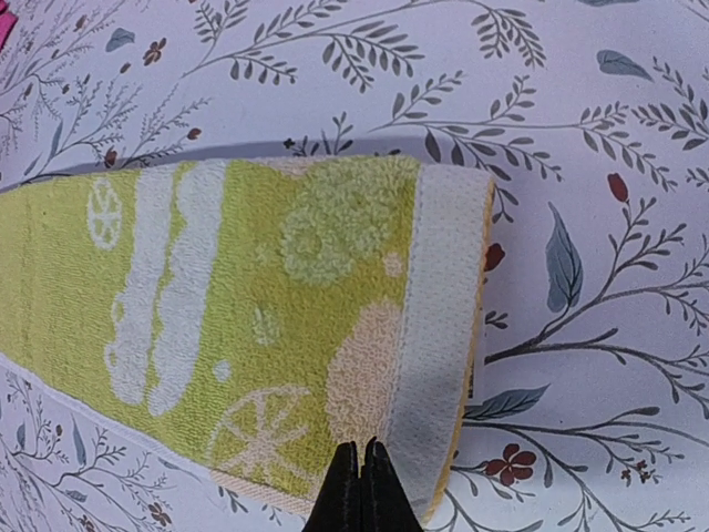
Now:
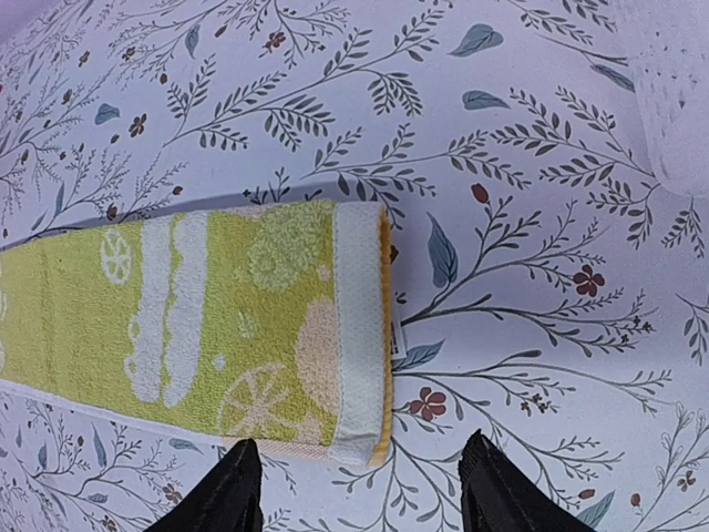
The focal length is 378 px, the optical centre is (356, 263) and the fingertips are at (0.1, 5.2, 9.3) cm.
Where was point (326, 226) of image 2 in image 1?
[405, 196]
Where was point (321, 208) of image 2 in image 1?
[400, 169]
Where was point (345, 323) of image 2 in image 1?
[413, 344]
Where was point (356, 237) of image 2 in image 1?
[450, 217]
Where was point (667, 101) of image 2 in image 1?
out of view
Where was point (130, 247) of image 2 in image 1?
[121, 203]
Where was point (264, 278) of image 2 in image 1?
[300, 264]
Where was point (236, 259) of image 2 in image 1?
[261, 232]
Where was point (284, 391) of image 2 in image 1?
[300, 428]
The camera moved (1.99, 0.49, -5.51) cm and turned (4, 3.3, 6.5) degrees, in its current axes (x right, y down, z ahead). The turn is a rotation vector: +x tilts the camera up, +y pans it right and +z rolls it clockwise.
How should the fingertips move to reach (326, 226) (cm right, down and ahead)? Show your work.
Match in image 1: (405, 196)
Lens distortion: small
Corrected for the turn = (405, 196) rotated by (-4, -3.3, -6.5) degrees = (376, 219)
Disparity in x = 376 − 326 = 50 px
Pixels from centre = 376 − 356 = 20 px
Depth = (focal length × move right − pixels from centre × move ahead) / disparity = (378 × 1.99 − 20 × (-5.51)) / 50 = (752.22 − (-110.2)) / 50 = 862.42 / 50 = 17.2 cm
Right of the camera = (x − centre x) × depth / focal length = (326 − 356) × 17.2 / 378 = -1.4 cm
Down from the camera = (y − centre y) × depth / focal length = (226 − 263) × 17.2 / 378 = -1.7 cm
Offset = (right, down, depth) − fingertips = (-1.4, -1.7, 17.2) − (0.1, 5.2, 9.3) = (-1.5, -6.9, 7.9) cm
If I closed now, would that point be between the fingertips? no
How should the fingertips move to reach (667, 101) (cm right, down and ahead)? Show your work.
Match in image 1: out of view, so can't triangulate
Depth ≈ 10.6 cm
Right of the camera ≈ 12.5 cm
Down from the camera ≈ -6.5 cm
Offset = (right, down, depth) − fingertips = (12.5, -6.5, 10.6) − (0.1, 5.2, 9.3) = (12.4, -11.7, 1.3) cm
If I closed now, would that point be between the fingertips? no
